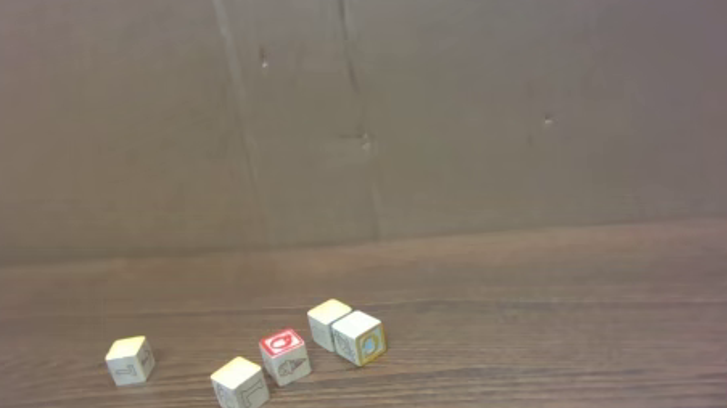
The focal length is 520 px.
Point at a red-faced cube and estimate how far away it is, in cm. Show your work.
Position in the image: (283, 349)
Edge pixels: (274, 334), (297, 380)
Span in the image = √((297 - 274)² + (380 - 334)²) = 51 px
Actual span ≈ 4.2 cm
Distance = focal length · actual span / span in the image = 520 · 4.2 / 51 = 42.8 cm
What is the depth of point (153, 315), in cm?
58.7
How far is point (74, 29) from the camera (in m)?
0.648
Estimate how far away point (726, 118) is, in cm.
48.0
